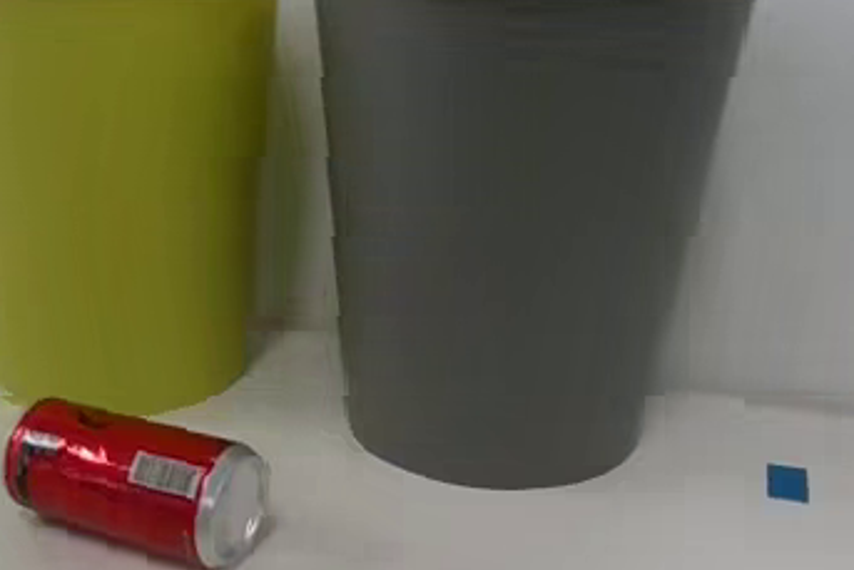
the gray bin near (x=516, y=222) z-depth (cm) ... 41.1
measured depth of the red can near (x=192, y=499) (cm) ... 38.0
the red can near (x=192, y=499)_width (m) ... 0.051
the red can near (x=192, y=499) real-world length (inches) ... 4.5
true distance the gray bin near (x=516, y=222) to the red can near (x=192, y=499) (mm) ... 177
